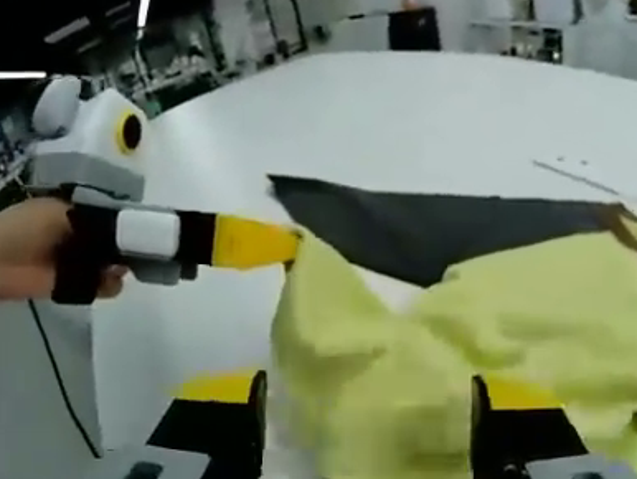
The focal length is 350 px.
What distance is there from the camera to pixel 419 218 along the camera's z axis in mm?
353

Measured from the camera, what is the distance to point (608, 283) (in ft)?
0.69

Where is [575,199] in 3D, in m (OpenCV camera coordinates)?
(0.277, -0.040, 0.305)

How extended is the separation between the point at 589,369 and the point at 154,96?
507.9cm

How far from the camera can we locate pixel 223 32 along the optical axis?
4591mm

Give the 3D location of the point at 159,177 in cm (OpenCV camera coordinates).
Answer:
(-34.7, -12.7, 69.5)

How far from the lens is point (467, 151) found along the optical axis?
0.45 m

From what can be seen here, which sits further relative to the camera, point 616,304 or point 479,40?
point 479,40

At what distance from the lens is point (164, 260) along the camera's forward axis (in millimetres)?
165

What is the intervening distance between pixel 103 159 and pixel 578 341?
1.073 ft

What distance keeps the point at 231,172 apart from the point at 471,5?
2.70 metres

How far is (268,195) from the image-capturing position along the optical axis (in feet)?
1.59

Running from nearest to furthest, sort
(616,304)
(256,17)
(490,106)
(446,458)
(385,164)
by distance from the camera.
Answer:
(446,458)
(616,304)
(385,164)
(490,106)
(256,17)

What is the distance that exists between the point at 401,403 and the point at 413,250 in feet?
0.61

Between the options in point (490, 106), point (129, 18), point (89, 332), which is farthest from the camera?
point (129, 18)

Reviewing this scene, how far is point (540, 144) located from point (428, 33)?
2358 millimetres

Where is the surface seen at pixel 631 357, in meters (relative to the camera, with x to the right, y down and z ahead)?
(0.208, 0.088, 0.157)

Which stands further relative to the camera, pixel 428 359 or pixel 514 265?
pixel 514 265

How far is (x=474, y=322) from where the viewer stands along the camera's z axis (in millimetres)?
230

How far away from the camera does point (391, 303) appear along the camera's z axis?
27.7 centimetres

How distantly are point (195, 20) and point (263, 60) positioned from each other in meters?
1.30

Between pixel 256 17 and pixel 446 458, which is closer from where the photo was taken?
pixel 446 458

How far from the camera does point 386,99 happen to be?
0.72m
